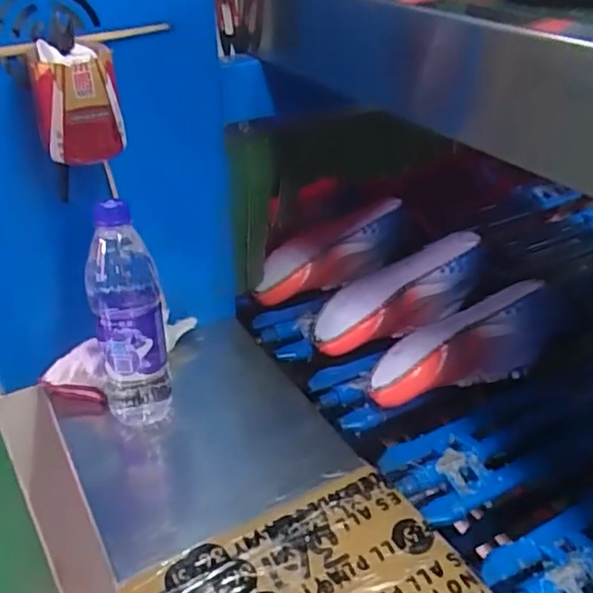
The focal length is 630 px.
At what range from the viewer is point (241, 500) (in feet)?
2.228

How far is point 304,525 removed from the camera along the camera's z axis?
1.718 ft

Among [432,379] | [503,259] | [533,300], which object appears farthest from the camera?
[503,259]

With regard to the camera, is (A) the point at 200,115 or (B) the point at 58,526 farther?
(B) the point at 58,526

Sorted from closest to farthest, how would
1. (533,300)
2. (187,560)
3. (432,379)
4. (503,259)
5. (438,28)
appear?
1. (187,560)
2. (438,28)
3. (432,379)
4. (533,300)
5. (503,259)

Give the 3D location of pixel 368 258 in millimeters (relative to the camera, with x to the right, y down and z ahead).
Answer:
(98, -51, 858)

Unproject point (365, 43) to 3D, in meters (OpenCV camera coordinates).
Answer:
(0.067, -0.244, 0.603)

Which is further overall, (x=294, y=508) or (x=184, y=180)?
(x=184, y=180)

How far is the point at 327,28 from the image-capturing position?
23.32 inches

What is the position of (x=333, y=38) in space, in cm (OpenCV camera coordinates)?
(3.5, -24.7, 60.0)

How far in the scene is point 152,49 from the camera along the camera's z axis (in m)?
0.590

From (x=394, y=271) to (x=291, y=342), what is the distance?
0.162m

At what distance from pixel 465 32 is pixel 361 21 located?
9.8 cm

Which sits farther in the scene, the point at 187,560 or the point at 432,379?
the point at 432,379

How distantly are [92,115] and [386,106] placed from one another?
1.007ft

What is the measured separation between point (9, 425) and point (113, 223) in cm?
31.8

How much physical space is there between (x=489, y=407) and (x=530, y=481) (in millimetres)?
88

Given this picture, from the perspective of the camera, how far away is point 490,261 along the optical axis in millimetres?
942

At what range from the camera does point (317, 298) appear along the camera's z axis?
2.824ft

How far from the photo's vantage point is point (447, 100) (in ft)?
2.178

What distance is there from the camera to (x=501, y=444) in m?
0.649

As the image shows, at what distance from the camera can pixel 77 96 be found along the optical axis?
0.505 m

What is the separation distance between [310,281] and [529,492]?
1.252ft
